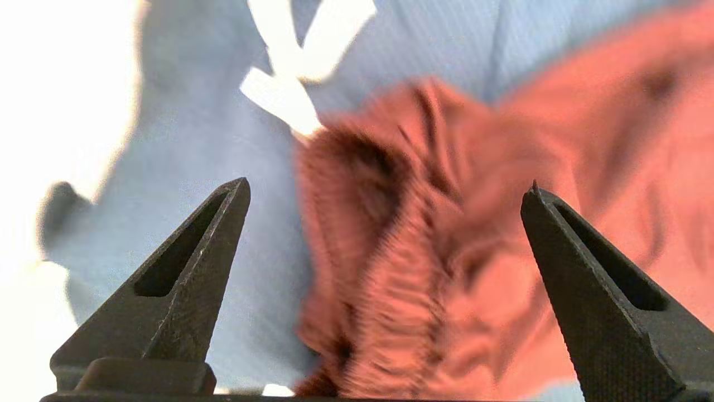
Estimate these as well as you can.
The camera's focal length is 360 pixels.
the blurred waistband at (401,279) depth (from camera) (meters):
0.153
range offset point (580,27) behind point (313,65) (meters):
0.061
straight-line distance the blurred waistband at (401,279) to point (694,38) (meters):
0.297
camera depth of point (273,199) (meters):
0.195
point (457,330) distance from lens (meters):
0.163
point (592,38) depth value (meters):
0.252
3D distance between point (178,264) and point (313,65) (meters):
0.135
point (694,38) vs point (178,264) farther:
point (694,38)
